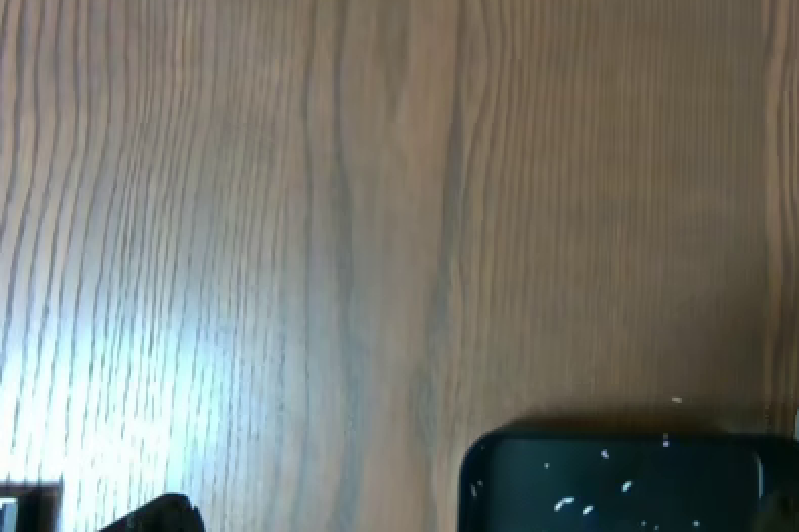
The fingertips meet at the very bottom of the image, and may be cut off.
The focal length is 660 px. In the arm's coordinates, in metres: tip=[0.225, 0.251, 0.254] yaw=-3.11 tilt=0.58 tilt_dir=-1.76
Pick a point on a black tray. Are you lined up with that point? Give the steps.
Black tray: pixel (700, 478)
Going straight down, the gripper lands at: (402, 410)
Offset right in the image ~ 0.168 m
Offset up in the image ~ -0.038 m
Image right, in the arm's axes = (cos(yaw), sin(yaw)) = (cos(-3.11), sin(-3.11)) = (-1.000, -0.032)
Image up, in the arm's axes = (-sin(yaw), cos(yaw)) = (0.032, -1.000)
Move = offset right * image right + offset up * image up = 0.168 * (-1.000, -0.032) + (-0.038) * (0.032, -1.000) = (-0.169, 0.033) m
New position = tip + move = (0.225, 0.251) + (-0.169, 0.033) = (0.056, 0.284) m
Length of the move = sqrt((-0.169)**2 + 0.033**2) = 0.172 m
Lined up (within 0.02 m)? 0.172 >= 0.02, so no
